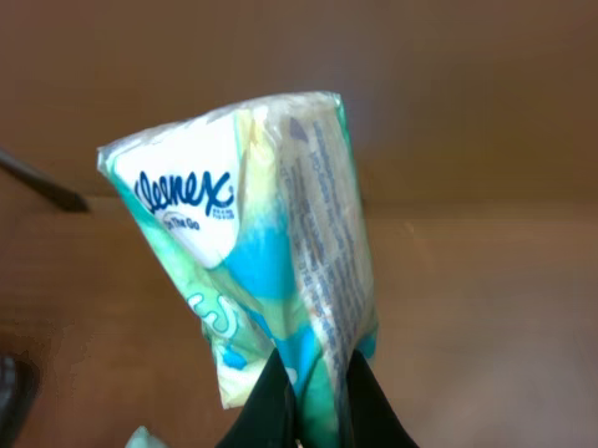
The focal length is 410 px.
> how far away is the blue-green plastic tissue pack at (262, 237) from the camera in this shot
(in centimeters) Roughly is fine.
7 centimeters
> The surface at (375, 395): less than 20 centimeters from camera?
yes
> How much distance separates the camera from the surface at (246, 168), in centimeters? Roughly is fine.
7 centimeters
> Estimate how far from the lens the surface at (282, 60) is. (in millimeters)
375 millimeters
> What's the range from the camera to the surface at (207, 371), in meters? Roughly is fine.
0.53 meters
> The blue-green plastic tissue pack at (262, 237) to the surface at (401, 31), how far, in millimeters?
305 millimeters
